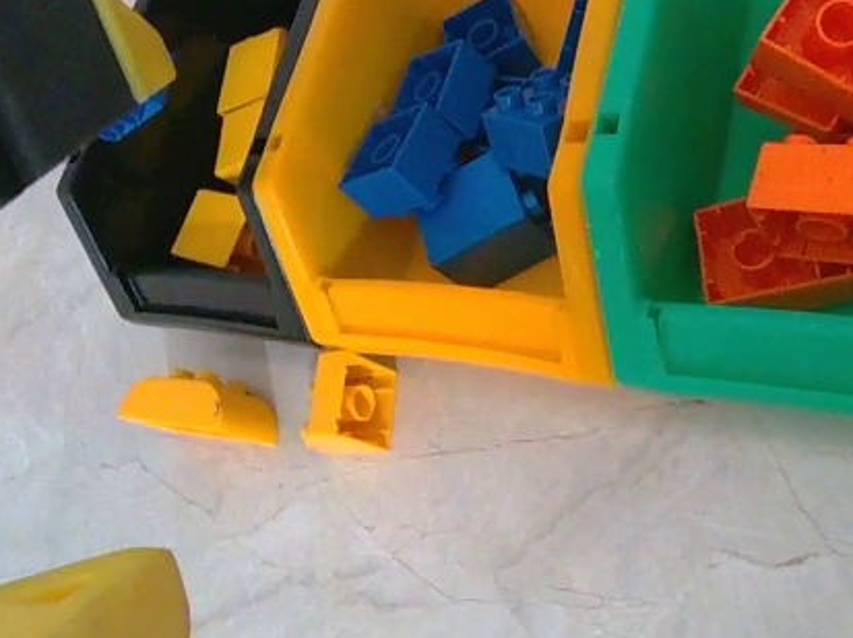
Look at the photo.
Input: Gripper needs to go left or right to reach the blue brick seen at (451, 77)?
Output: Left, judging by the image.
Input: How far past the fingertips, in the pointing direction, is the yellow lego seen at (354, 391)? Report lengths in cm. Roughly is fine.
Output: 17 cm more.
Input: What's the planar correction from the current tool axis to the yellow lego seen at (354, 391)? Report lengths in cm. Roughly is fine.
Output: It's 6 cm to the left and 9 cm down.
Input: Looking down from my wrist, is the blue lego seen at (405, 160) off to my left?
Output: Yes.
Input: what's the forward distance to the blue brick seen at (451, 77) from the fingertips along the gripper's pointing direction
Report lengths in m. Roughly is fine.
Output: 0.22 m in the pointing direction.
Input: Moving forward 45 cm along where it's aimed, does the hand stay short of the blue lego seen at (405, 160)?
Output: No.
